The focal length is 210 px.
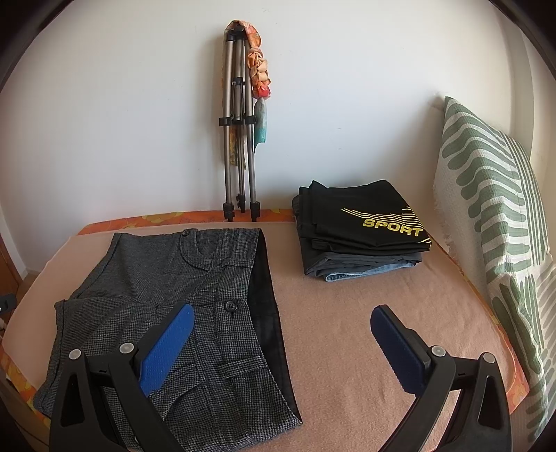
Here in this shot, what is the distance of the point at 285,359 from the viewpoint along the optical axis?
0.765ft

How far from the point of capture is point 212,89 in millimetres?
407

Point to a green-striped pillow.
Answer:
(493,226)

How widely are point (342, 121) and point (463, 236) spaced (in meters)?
0.427

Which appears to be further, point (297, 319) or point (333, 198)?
point (333, 198)

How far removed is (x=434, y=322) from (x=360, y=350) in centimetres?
15.4

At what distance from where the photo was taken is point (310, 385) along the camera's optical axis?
208mm

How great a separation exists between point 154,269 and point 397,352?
396 mm

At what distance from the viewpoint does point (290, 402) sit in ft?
0.584

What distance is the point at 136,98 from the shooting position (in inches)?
15.07

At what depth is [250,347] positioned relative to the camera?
0.230 m

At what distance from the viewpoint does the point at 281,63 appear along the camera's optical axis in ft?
1.255

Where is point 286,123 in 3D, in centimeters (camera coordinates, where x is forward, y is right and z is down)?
(47.1, 1.6, -28.5)

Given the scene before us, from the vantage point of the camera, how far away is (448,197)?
1.417ft

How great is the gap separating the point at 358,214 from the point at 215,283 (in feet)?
1.015

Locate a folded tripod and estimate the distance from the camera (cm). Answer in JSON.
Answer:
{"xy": [240, 139], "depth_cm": 46.3}

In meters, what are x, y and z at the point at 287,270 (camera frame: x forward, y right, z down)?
(0.380, 0.014, 0.054)

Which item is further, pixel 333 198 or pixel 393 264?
pixel 333 198

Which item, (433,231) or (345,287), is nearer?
(345,287)
